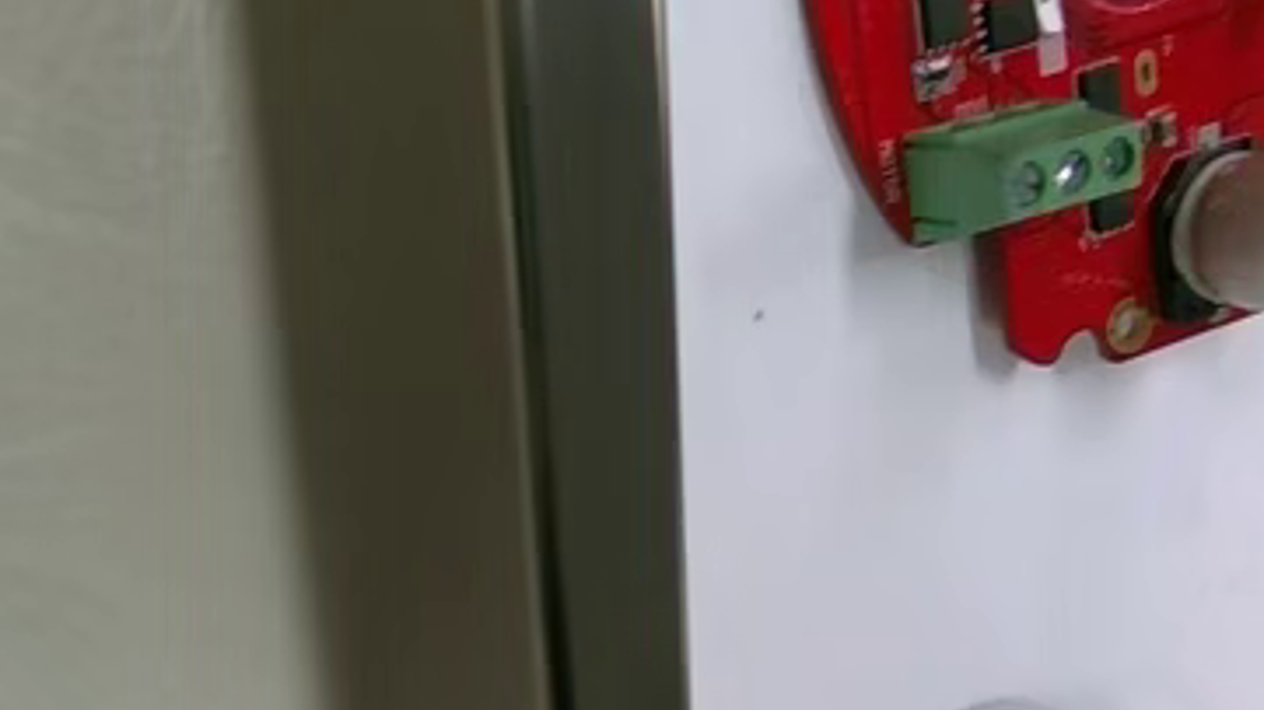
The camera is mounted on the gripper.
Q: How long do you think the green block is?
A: Looks like 2.5 cm.
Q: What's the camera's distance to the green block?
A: Looks like 13.2 cm.
